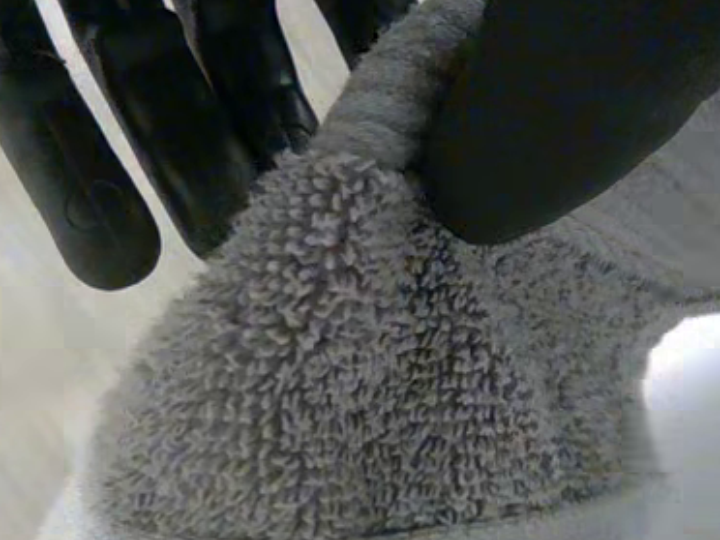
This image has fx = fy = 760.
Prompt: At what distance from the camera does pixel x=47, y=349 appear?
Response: 546 mm, roughly.

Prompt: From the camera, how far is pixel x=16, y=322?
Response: I'd say 541 mm.

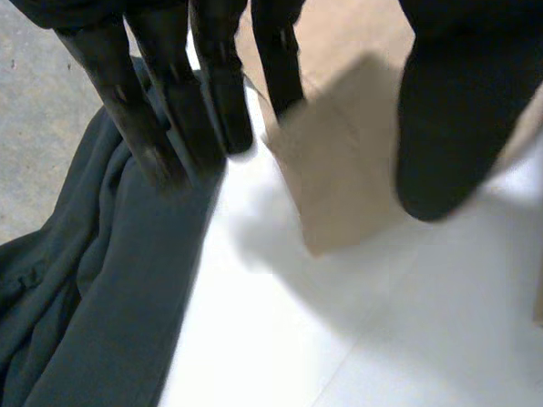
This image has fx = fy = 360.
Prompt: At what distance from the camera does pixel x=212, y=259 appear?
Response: 208 mm, roughly.

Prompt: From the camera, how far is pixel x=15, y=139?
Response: I'd say 508 mm.

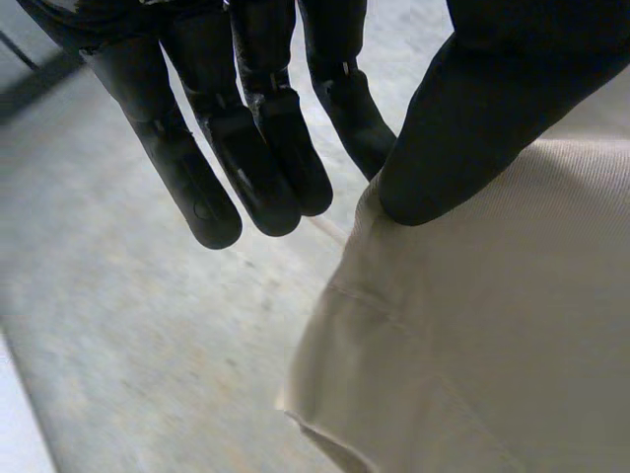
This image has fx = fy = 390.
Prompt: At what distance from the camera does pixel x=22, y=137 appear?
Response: 1061 mm, roughly.

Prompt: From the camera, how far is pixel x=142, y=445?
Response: I'd say 581 mm.

